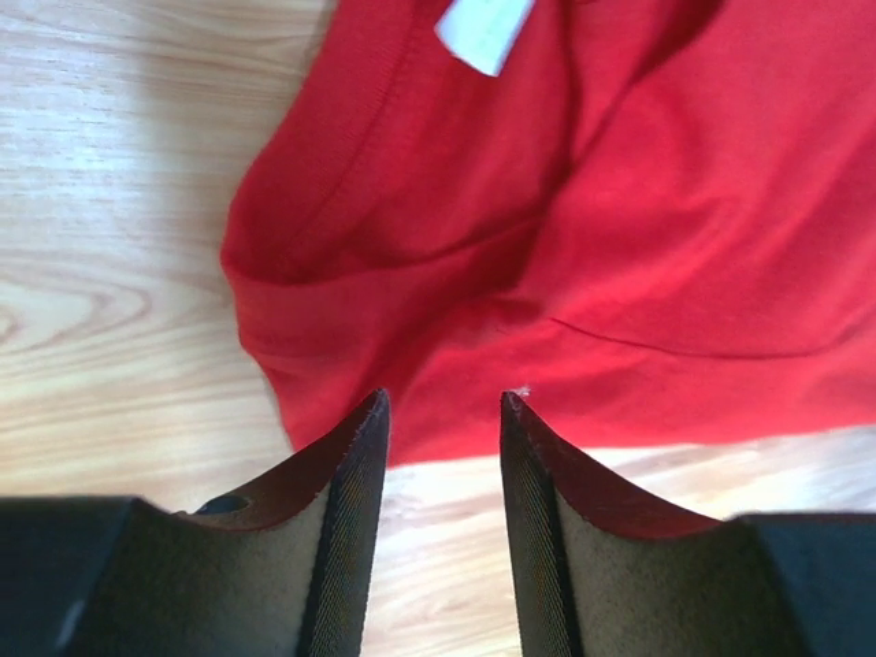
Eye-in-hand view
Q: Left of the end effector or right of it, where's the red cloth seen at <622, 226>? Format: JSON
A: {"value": "right"}
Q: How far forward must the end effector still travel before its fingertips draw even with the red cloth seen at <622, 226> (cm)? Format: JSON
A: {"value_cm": 4.6}
